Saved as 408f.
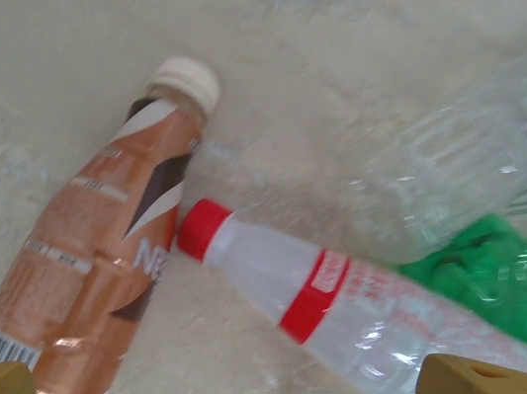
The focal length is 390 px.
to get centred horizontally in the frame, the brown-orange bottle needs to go right.
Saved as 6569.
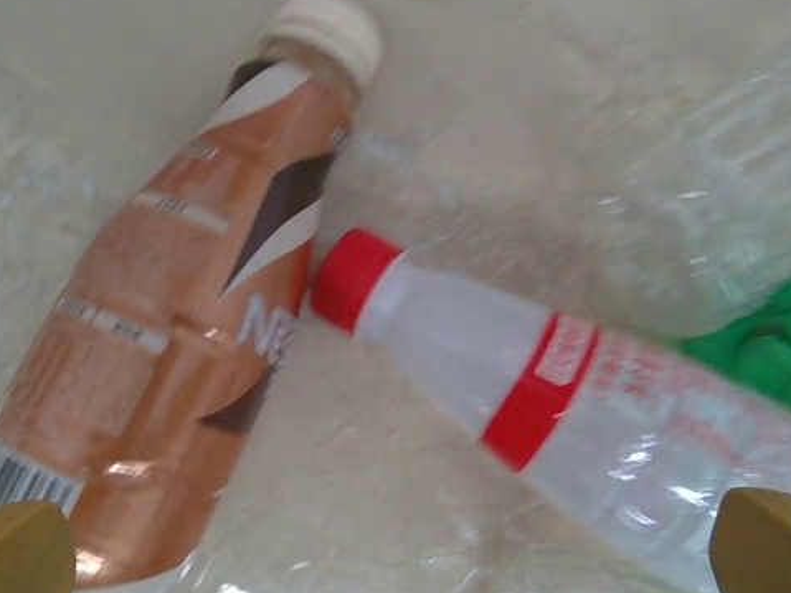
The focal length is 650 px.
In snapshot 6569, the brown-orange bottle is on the left.
